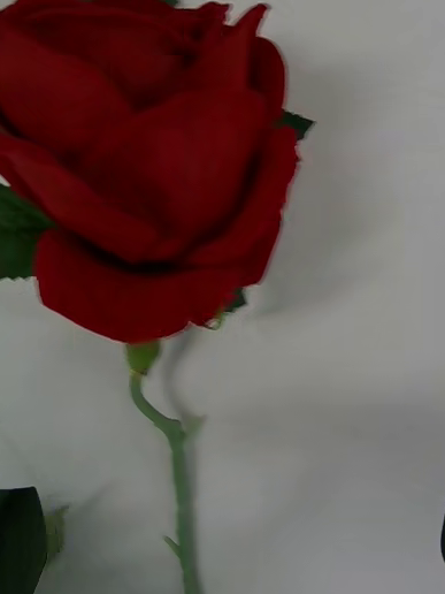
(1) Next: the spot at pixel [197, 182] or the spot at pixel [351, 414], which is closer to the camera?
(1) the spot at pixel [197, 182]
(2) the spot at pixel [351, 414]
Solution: (1) the spot at pixel [197, 182]
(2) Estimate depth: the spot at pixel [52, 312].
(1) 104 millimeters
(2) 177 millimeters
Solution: (2) 177 millimeters
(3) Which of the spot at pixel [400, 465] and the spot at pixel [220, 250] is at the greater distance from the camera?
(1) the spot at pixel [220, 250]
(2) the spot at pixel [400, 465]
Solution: (2) the spot at pixel [400, 465]
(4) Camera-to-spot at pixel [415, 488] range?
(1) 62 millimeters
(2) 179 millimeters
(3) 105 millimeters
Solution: (2) 179 millimeters
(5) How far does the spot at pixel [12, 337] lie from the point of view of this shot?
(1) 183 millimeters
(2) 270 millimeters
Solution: (1) 183 millimeters
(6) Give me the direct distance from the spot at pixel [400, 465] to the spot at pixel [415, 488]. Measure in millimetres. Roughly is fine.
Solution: 12 millimeters
